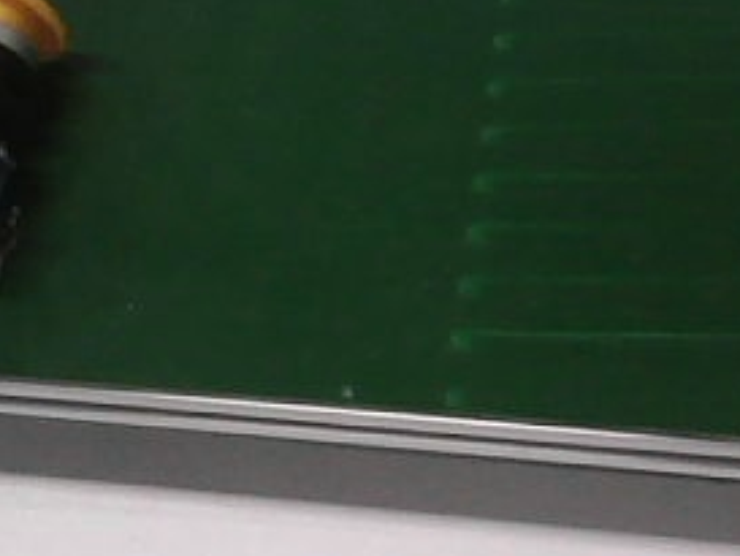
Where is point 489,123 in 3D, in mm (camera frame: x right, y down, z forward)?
(31, -40, 351)

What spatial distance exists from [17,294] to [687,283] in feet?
0.562

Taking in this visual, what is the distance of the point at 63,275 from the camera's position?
13.89 inches

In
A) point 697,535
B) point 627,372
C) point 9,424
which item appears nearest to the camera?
point 627,372

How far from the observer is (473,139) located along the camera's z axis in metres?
0.350

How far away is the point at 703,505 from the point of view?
36.4 cm

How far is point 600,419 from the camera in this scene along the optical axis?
30.5cm

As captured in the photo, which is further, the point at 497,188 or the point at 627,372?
the point at 497,188

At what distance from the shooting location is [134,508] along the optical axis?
39.5 cm

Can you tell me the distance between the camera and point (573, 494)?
1.221 ft

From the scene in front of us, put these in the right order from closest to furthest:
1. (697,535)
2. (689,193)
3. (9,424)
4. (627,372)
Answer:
(627,372)
(689,193)
(697,535)
(9,424)

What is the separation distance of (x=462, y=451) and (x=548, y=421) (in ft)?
0.088

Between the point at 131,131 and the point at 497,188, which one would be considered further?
the point at 131,131

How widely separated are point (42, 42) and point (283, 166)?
0.076 meters

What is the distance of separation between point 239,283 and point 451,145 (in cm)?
6.6

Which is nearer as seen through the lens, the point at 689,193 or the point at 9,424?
the point at 689,193

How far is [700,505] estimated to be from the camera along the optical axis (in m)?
0.364

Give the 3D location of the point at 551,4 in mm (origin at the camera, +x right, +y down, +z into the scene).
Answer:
(49, -74, 366)

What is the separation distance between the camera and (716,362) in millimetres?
307

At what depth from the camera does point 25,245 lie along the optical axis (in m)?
0.360

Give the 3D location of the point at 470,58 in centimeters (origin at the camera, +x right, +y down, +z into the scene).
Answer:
(2.7, -5.9, 36.2)

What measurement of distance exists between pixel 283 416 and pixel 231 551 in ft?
0.238

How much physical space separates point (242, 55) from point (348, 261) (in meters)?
0.075
